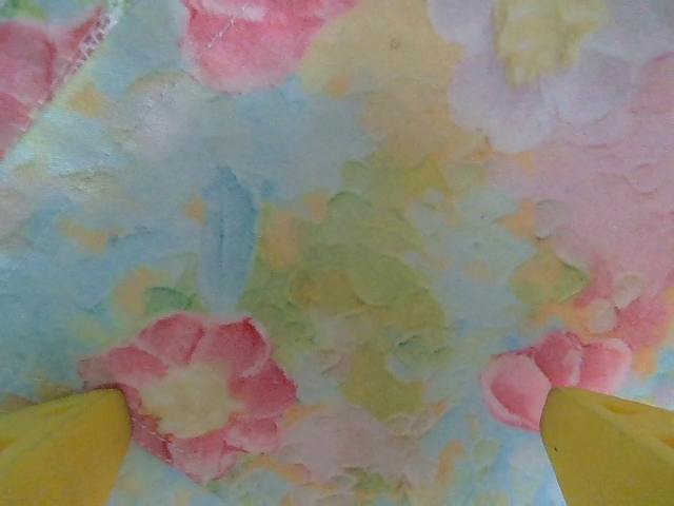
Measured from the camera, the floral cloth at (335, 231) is 0.091 m away.
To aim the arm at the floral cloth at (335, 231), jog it 0.000 m to the right and 0.037 m up.
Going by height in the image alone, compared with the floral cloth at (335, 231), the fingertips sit lower.
